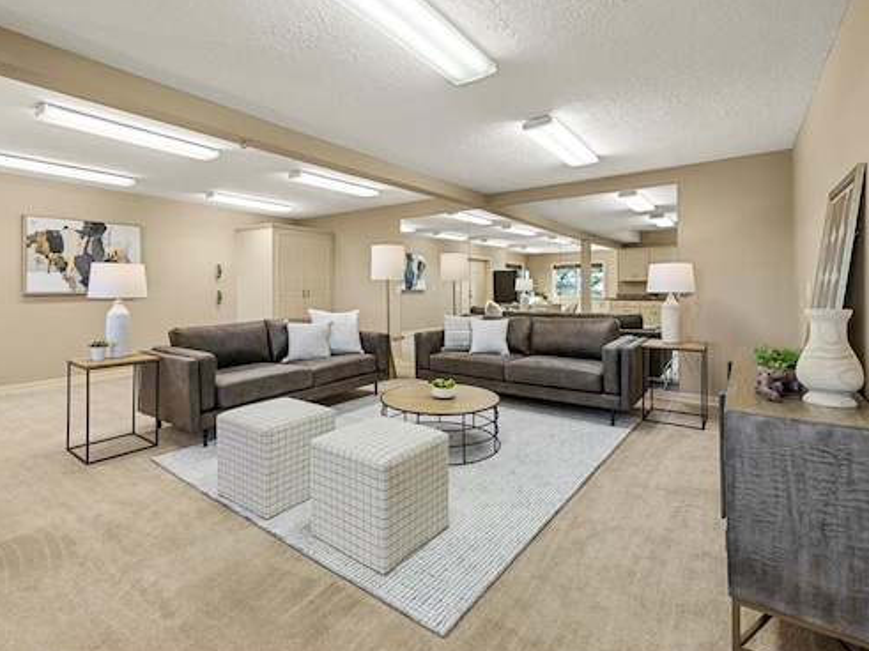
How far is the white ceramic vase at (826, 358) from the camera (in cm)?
144.7
